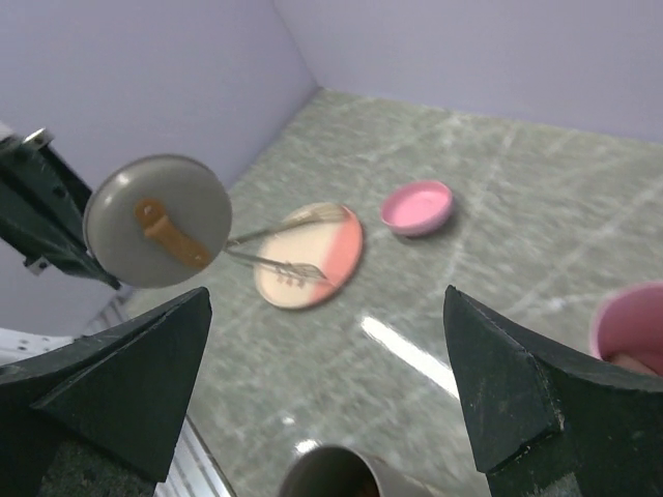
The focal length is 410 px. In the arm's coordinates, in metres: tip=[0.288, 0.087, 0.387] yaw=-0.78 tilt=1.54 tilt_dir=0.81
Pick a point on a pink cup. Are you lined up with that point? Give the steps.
Pink cup: at (627, 326)
Spot straight below the gripper: (499, 469)
Error right in the picture ≈ 0.144 m
Error up in the picture ≈ 0.089 m
Picture right, in the arm's axes = (cos(yaw), sin(yaw)) = (cos(-0.78), sin(-0.78)) = (0.711, -0.703)
Picture up, in the arm's axes = (-sin(yaw), cos(yaw)) = (0.703, 0.711)
Move = error right × picture right + error up × picture up = 0.144 × (0.711, -0.703) + 0.089 × (0.703, 0.711) = (0.165, -0.038) m
Target = tip + move = (0.288, 0.087) + (0.165, -0.038) = (0.453, 0.049) m
Distance to move = √(0.165² + (-0.038)²) = 0.169 m
Lined up (within 0.02 m)? 0.169 ≥ 0.02, so no
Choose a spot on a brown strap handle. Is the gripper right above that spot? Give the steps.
Brown strap handle: at (150, 212)
Spot straight below the gripper: (499, 469)
Error right in the picture ≈ -0.152 m
Error up in the picture ≈ 0.117 m
Picture right, in the arm's axes = (cos(yaw), sin(yaw)) = (cos(-0.78), sin(-0.78)) = (0.711, -0.703)
Picture up, in the arm's axes = (-sin(yaw), cos(yaw)) = (0.703, 0.711)
Move = error right × picture right + error up × picture up = -0.152 × (0.711, -0.703) + 0.117 × (0.703, 0.711) = (-0.026, 0.190) m
Target = tip + move = (0.288, 0.087) + (-0.026, 0.190) = (0.262, 0.277) m
Distance to move = √((-0.026)² + 0.190²) = 0.192 m
Lined up (within 0.02 m)? 0.192 ≥ 0.02, so no
